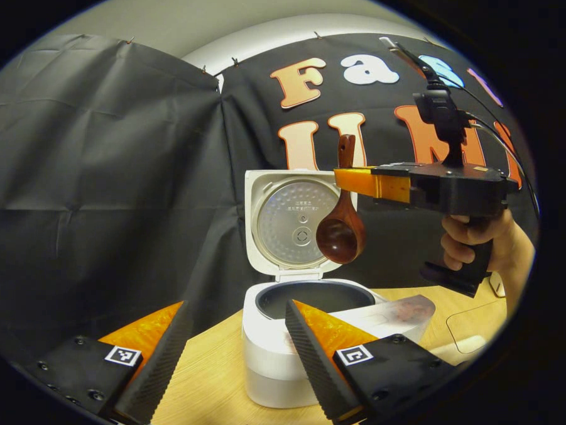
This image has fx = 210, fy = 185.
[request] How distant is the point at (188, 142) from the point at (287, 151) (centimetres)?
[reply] 41.7 centimetres.
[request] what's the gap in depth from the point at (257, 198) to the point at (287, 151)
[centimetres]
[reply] 36.2 centimetres.
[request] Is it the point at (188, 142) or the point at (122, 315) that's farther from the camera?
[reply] The point at (188, 142).
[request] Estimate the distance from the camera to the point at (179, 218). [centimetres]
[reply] 65.8 centimetres.
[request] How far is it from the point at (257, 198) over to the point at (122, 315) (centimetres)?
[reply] 60.2 centimetres.
